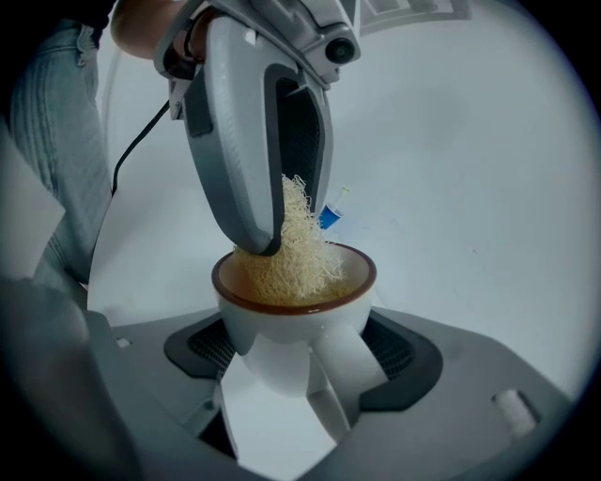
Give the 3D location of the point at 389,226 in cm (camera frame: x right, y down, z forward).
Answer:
(27.8, -3.9, 39.6)

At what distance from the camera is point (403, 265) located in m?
0.37

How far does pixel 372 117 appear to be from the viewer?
15.05 inches

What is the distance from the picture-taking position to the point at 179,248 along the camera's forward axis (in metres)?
0.29

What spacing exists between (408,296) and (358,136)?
1.867 feet

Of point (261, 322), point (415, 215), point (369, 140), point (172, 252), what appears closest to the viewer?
point (261, 322)

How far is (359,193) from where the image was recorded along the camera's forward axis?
0.46m

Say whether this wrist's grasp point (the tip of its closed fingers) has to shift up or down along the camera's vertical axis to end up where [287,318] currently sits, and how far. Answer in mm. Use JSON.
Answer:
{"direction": "up", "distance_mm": 30}

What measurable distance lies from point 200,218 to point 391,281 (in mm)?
585

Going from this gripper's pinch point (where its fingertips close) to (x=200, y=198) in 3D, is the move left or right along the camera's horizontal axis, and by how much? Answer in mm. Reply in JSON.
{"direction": "left", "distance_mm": 268}

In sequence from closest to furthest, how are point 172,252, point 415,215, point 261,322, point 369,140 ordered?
1. point 261,322
2. point 172,252
3. point 415,215
4. point 369,140

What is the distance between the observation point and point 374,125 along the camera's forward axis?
0.38m

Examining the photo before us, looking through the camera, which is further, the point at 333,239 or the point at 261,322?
the point at 333,239

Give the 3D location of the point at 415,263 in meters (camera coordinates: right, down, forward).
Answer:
(0.339, 0.070, 0.343)

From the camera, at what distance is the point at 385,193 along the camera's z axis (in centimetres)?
39.6

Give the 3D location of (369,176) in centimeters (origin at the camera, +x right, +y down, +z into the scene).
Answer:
(23.6, -21.2, 42.6)

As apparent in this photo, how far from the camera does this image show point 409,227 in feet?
1.16

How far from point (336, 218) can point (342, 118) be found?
0.43 m

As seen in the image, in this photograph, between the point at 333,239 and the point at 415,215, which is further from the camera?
the point at 333,239

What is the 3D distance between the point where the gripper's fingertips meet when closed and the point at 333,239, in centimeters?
40.2

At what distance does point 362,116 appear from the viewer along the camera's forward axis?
1.330 feet

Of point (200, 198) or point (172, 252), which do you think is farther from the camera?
point (200, 198)

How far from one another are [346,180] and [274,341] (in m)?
0.54

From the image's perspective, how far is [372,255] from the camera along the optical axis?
44.0 centimetres

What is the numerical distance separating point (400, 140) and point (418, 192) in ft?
0.58

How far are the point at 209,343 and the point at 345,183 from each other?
1.823 ft

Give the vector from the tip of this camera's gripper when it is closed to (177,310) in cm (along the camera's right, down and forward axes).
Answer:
(-26.6, 10.7, 13.5)
